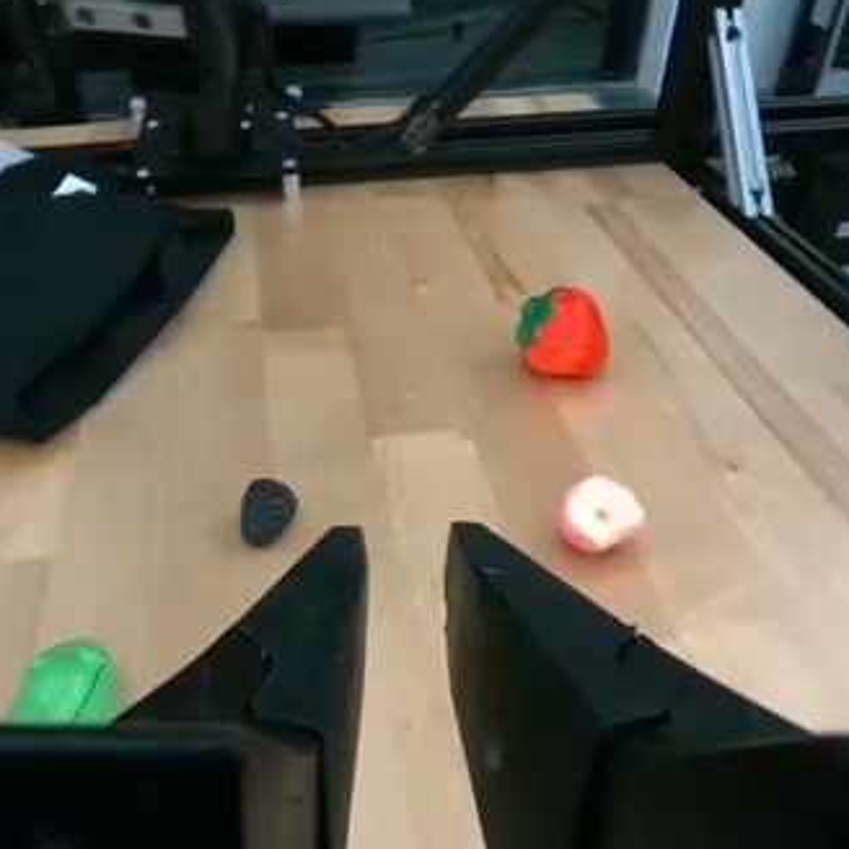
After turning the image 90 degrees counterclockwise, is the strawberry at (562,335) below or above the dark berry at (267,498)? Above.
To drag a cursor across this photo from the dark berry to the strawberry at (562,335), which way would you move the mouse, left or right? Right.
